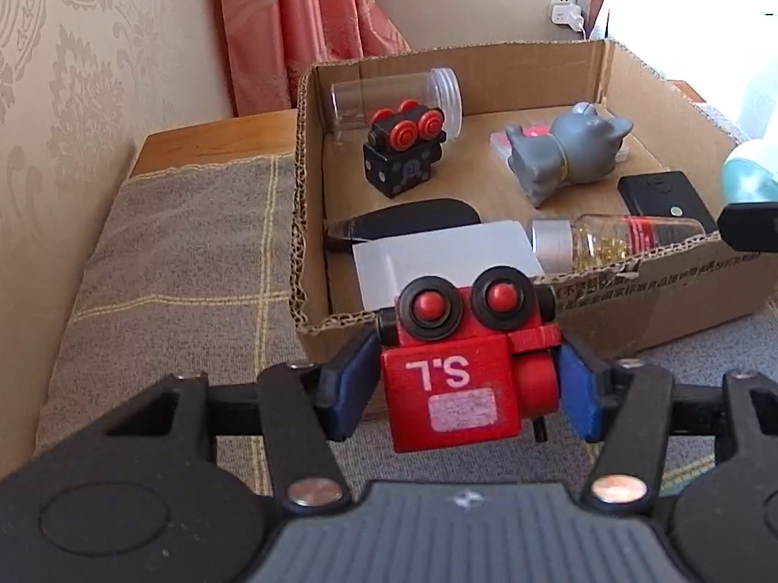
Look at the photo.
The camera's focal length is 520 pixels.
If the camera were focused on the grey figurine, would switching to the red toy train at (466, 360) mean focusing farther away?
No
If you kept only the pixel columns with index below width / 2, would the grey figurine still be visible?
No
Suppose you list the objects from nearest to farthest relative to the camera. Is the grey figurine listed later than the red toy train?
Yes
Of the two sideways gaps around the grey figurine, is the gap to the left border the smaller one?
No
